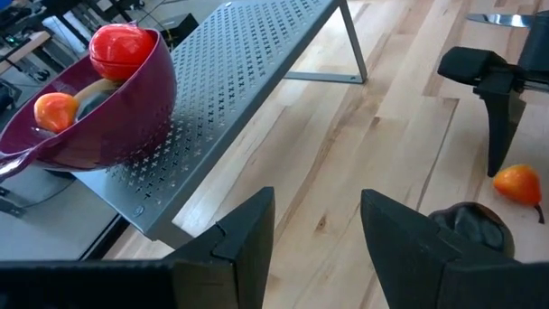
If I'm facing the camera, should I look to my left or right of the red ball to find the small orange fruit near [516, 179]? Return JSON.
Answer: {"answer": "left"}
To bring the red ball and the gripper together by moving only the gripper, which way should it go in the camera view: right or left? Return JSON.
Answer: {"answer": "left"}
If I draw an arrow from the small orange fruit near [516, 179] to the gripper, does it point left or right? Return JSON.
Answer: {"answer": "left"}
